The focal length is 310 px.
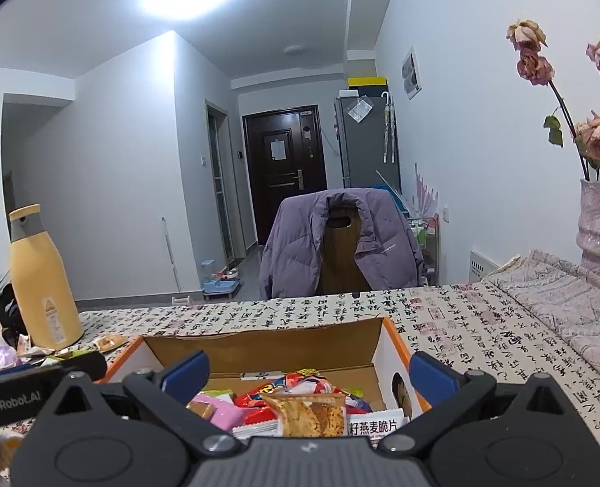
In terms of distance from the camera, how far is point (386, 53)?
2.54 meters

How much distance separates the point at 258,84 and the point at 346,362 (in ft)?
15.54

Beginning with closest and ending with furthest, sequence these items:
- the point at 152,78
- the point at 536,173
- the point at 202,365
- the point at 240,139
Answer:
1. the point at 202,365
2. the point at 536,173
3. the point at 152,78
4. the point at 240,139

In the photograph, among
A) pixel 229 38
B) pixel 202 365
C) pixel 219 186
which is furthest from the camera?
pixel 219 186

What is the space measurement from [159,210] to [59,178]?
4.907 ft

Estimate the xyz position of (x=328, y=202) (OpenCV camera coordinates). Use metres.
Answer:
(0.104, -0.155, 1.133)

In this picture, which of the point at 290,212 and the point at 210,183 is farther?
the point at 210,183

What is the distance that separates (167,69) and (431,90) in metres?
2.30

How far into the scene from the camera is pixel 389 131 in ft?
9.19

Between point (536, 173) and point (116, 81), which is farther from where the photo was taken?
point (116, 81)

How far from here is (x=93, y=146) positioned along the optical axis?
255.7 cm

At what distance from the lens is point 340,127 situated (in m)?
2.87

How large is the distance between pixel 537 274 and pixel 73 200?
12.304 feet

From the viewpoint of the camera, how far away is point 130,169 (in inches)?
102.12

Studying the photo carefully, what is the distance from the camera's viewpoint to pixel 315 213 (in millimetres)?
1150

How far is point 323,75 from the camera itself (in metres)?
4.11

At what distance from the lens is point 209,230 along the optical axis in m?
3.21

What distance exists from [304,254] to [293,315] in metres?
0.60

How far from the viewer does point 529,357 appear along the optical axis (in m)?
0.30

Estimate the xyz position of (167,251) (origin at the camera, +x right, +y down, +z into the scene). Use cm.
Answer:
(-125.9, 5.1, 273.8)

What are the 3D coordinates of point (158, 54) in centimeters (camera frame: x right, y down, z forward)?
(-137.6, -189.7, 235.6)

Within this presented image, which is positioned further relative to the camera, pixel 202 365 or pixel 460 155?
pixel 460 155

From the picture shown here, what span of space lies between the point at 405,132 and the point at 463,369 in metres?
2.52
